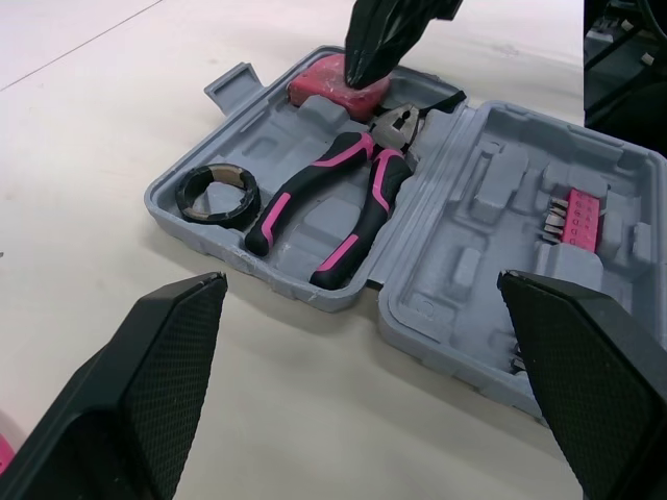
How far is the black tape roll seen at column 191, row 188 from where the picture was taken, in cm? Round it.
It's roughly 21 cm from the lens.

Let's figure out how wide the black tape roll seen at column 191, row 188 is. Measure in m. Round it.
My estimate is 0.04 m.

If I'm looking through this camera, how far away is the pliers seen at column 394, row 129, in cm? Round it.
It's about 25 cm away.

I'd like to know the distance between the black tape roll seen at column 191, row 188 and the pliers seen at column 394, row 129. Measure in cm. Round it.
Best guess: 13 cm.

